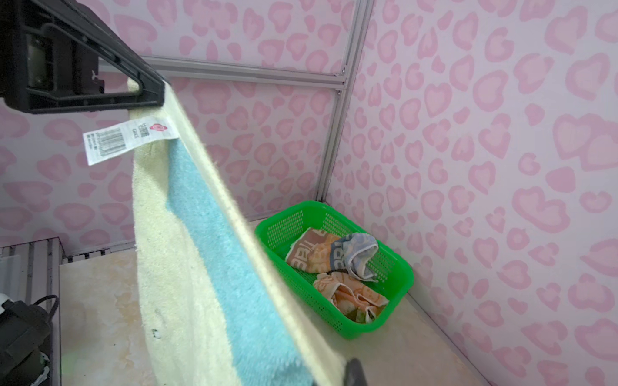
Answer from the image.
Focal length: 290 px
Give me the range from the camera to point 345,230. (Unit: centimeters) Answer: 83
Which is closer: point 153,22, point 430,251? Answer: point 153,22
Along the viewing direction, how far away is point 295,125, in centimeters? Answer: 90
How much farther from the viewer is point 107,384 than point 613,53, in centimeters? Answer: 10
